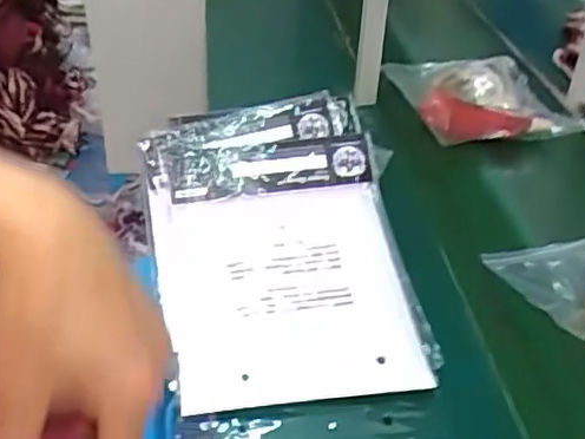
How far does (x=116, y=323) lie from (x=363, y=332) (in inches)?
24.37

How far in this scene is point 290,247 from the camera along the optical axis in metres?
1.005

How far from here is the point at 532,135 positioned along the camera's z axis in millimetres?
1292

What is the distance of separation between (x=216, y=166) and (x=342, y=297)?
0.258 metres

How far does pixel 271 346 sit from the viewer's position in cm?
94.9

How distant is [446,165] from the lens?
1.267 m

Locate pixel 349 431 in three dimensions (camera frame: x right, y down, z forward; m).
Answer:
(0.064, 0.236, 0.807)

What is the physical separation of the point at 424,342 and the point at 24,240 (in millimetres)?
641

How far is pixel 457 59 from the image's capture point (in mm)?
1431

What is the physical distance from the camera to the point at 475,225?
1.266 metres

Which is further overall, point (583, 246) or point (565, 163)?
point (565, 163)

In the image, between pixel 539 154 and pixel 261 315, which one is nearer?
pixel 261 315

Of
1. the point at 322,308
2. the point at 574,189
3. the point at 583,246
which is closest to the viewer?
the point at 322,308

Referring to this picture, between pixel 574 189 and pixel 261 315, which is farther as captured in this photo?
pixel 574 189

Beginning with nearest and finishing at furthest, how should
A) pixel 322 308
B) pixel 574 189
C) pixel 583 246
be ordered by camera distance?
1. pixel 322 308
2. pixel 583 246
3. pixel 574 189

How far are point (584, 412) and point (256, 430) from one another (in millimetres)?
464

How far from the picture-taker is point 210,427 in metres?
0.798

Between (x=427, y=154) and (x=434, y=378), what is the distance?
0.522 meters

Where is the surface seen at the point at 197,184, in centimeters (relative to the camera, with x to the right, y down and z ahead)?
(-13.1, -4.8, 99.2)

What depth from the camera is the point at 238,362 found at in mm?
980

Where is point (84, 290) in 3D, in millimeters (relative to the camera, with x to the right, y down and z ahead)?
(-88, 30, 303)

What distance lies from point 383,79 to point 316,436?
2.553ft

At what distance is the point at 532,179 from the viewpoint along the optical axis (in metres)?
1.269
